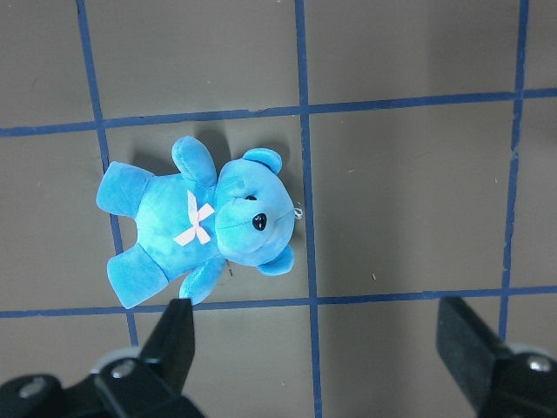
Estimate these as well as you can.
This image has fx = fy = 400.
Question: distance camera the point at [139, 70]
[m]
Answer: Looks like 0.457 metres.

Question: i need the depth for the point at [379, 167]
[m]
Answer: Its depth is about 0.467 metres.

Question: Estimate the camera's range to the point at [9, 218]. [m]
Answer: Around 0.492 metres.

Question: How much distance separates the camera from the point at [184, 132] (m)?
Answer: Depth: 0.466 metres.

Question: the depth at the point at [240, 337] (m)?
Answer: It's 0.508 metres away.

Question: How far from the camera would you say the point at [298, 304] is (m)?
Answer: That's 0.499 metres.

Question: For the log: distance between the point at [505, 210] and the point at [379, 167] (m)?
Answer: It comes to 0.157 metres.

